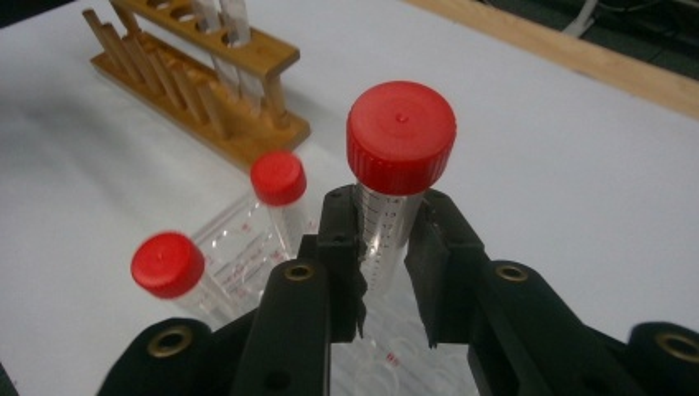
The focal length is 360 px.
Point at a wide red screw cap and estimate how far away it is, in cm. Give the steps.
Location: (277, 175)
Edge pixels: (270, 154), (286, 203)
Size in pixels = √((286 − 270)² + (203 − 154)²) = 52 px
Physical size ≈ 2.0 cm
Depth = focal length × physical size ÷ size in pixels = 360 × 2.0 ÷ 52 = 13.8 cm
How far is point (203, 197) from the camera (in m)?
0.285
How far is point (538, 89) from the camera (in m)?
0.354
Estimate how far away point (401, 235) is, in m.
0.086
